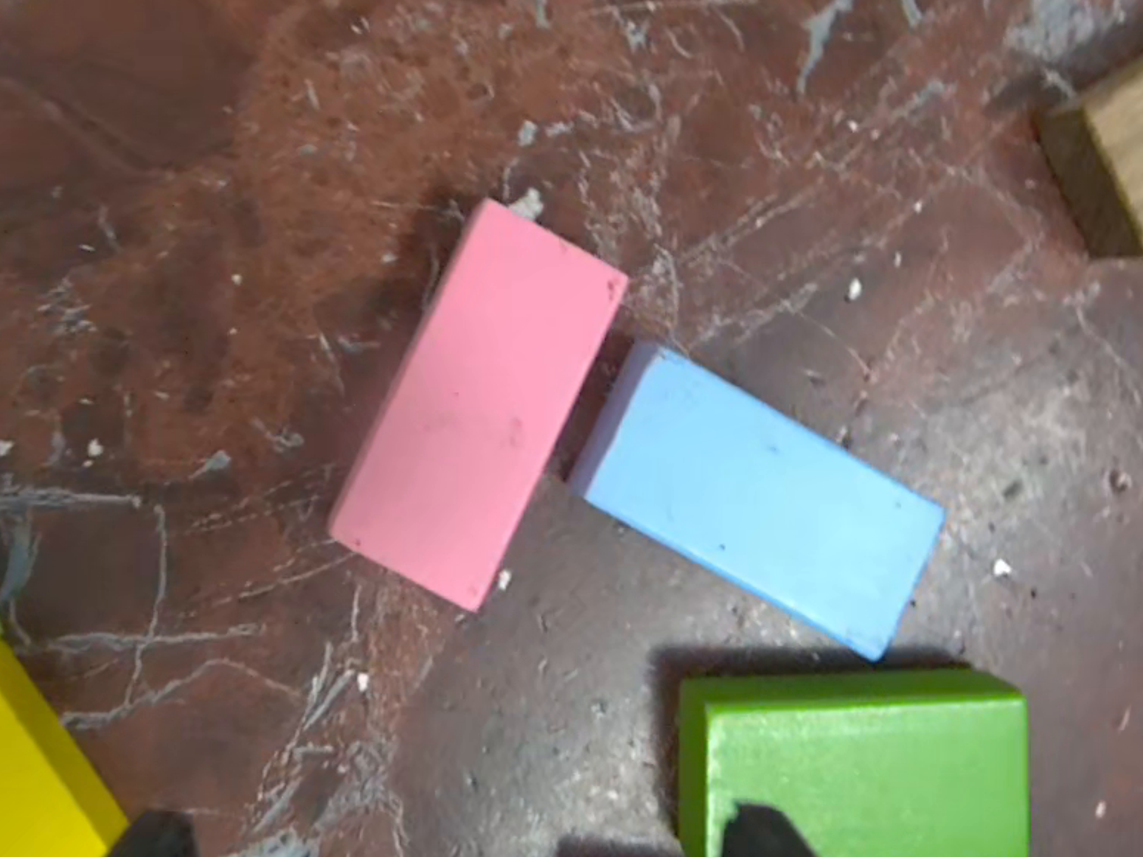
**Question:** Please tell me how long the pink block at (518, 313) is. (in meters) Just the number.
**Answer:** 0.059

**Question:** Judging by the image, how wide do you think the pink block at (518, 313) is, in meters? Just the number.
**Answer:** 0.029

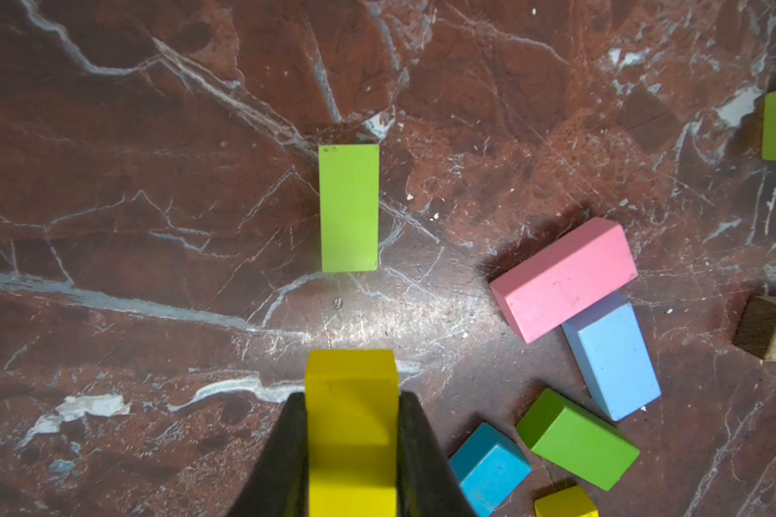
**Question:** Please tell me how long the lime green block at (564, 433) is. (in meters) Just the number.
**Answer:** 0.063

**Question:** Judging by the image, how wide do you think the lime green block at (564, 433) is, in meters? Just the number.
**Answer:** 0.032

